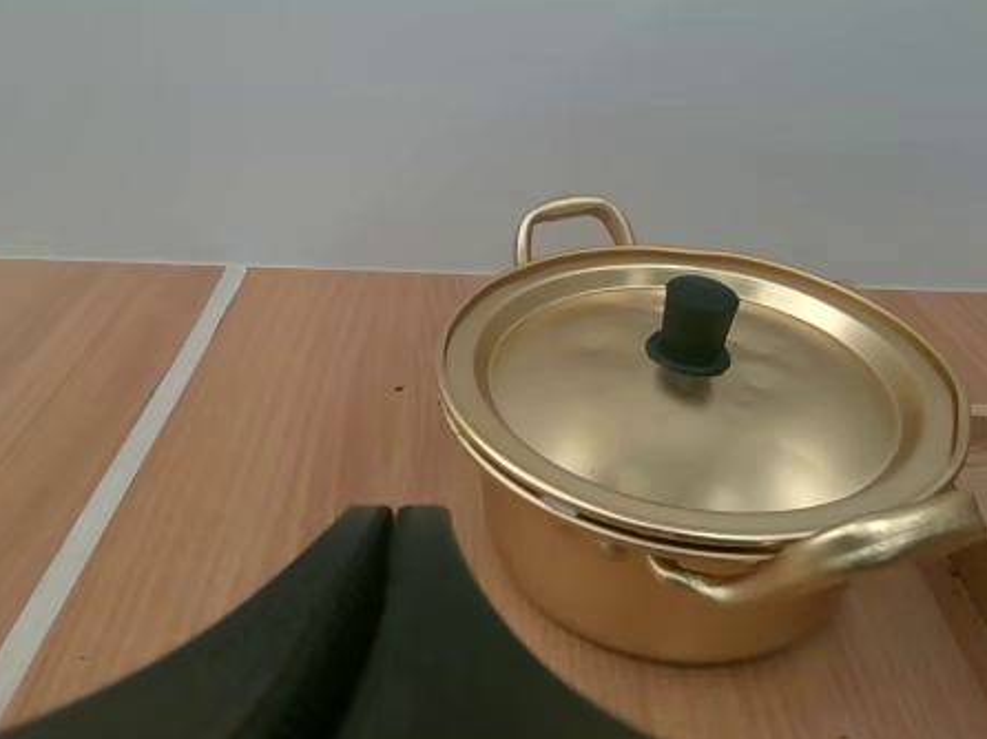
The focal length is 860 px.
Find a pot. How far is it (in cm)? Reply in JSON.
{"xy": [718, 540], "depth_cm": 21.5}
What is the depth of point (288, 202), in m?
0.48
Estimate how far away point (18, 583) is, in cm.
29.4
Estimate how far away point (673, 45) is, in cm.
43.0
